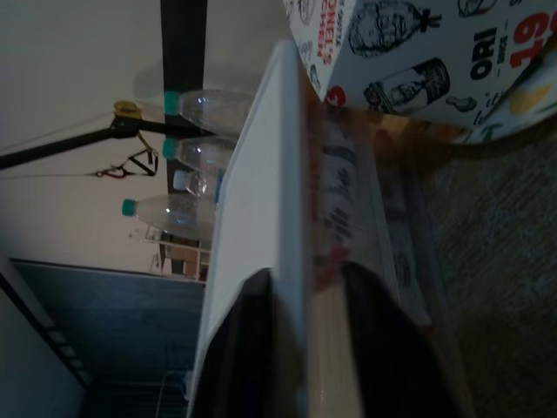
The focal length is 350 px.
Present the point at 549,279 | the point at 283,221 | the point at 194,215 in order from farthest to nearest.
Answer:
the point at 194,215
the point at 549,279
the point at 283,221

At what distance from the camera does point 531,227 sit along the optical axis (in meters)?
0.152

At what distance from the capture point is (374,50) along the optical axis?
0.146 meters

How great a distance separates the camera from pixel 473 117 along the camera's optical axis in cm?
17.4

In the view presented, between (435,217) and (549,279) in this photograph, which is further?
(435,217)

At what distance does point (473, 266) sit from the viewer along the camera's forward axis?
0.586 feet

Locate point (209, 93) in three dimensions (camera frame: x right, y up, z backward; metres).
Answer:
(-0.088, 0.143, -0.456)

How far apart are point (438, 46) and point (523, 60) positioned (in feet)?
0.125

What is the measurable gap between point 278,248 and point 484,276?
0.404 feet

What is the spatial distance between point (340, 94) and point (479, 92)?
63 millimetres

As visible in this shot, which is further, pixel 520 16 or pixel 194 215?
pixel 194 215

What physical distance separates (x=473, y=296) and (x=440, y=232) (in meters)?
0.043

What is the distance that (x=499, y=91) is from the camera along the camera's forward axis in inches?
6.29

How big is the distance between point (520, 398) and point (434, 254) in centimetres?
8.0

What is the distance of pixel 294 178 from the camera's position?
12.7cm

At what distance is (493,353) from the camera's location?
16.0 centimetres

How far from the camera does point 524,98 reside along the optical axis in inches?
6.05

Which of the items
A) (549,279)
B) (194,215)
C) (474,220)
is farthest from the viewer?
(194,215)

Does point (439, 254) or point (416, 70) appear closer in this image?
point (416, 70)

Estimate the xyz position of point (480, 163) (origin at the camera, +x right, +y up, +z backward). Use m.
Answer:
(0.106, 0.021, -0.183)

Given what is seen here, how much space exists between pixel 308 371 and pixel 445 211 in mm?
158

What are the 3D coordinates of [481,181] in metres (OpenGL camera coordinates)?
(0.106, 0.012, -0.181)

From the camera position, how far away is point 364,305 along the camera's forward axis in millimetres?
83
